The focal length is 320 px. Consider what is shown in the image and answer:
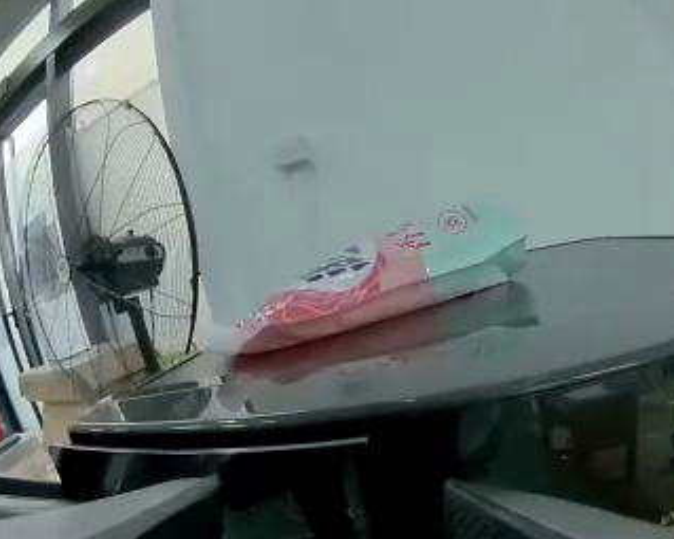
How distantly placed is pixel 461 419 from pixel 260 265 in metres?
0.871

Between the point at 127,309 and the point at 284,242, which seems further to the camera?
the point at 284,242

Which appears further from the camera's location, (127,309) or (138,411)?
(127,309)

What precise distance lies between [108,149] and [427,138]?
1480 millimetres

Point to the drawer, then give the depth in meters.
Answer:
[146,466], 0.099 meters

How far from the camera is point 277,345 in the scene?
0.210 metres

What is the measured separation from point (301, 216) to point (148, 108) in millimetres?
1062

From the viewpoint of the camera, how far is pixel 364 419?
8.9 centimetres

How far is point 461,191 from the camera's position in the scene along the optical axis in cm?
80.6

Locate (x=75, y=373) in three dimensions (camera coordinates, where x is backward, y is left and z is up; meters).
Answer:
(-0.842, 0.877, -0.309)

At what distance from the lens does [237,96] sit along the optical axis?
0.905m

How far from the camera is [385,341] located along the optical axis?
13.9 centimetres

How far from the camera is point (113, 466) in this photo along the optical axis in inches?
4.11

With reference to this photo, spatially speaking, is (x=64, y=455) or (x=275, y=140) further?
(x=275, y=140)

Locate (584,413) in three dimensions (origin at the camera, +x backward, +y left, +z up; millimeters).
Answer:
(-76, -75, -40)

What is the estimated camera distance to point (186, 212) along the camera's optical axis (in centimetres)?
91.9

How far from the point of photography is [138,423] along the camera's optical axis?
10.8 cm
